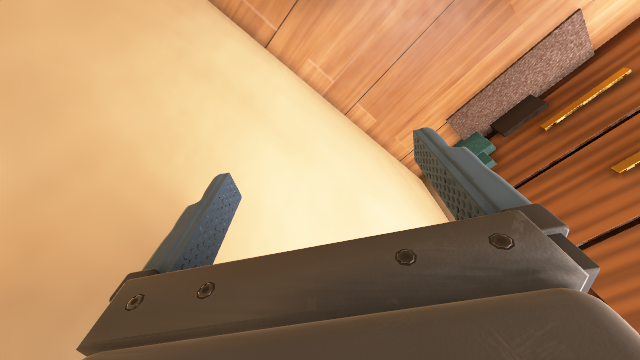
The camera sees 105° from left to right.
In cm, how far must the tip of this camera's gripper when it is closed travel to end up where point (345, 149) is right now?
52.1

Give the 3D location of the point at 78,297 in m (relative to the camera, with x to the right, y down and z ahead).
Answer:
(-0.129, 0.063, 0.133)

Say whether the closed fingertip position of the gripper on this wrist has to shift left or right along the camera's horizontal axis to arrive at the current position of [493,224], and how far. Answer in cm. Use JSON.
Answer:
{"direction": "right", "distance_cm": 4.1}

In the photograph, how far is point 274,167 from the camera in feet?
1.17

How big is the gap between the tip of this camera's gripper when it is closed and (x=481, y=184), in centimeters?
8.6

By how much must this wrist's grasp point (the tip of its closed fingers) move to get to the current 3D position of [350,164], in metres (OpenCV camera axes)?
(0.074, -0.029, 0.456)

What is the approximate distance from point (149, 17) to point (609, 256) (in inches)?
44.76

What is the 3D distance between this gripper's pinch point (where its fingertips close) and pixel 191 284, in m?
0.10

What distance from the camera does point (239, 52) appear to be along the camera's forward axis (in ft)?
1.92

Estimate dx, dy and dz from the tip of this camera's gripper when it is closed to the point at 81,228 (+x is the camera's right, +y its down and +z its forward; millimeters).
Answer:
(-147, 38, 1)

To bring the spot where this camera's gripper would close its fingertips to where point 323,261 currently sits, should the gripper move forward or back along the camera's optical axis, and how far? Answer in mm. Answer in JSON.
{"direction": "back", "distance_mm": 90}

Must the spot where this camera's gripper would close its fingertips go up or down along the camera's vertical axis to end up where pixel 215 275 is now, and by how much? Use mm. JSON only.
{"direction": "down", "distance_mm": 34}

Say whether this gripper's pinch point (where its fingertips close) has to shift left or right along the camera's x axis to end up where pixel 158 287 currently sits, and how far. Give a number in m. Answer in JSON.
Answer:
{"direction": "left", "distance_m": 0.045}

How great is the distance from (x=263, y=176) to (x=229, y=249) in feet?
0.41

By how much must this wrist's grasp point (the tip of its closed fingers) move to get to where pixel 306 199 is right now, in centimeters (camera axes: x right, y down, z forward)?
(-2.0, 3.7, 20.7)

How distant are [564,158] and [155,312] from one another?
115.1cm

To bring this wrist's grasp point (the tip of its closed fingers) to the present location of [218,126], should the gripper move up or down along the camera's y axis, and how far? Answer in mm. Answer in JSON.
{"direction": "up", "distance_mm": 62}

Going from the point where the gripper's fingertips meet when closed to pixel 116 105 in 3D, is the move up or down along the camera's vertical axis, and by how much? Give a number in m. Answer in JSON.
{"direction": "up", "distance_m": 0.061}

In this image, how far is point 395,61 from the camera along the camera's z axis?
0.86m

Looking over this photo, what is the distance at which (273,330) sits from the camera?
0.169ft
